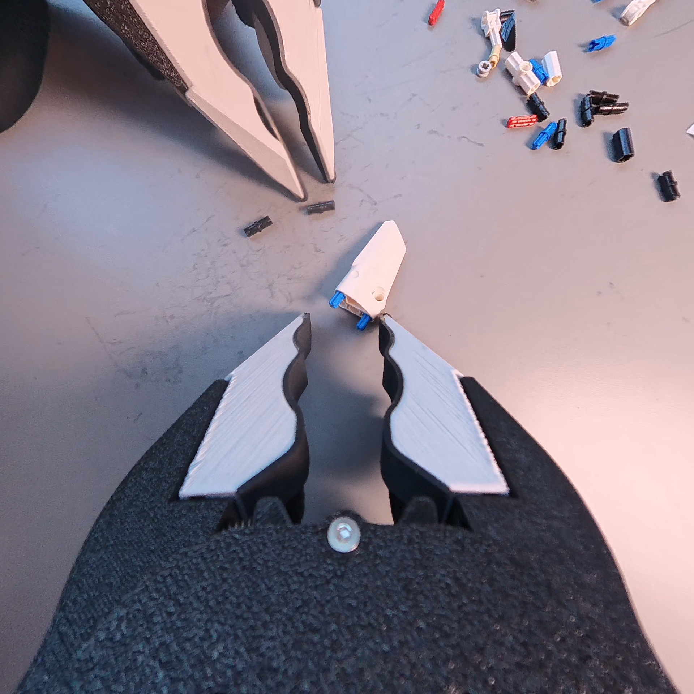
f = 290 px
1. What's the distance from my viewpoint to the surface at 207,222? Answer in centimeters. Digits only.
16.7
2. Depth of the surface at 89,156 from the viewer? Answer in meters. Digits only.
0.174
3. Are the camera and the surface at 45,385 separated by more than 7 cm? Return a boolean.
true
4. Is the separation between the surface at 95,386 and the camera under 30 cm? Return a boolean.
true
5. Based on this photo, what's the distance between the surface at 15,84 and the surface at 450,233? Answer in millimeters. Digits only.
272
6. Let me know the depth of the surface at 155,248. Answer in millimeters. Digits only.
166
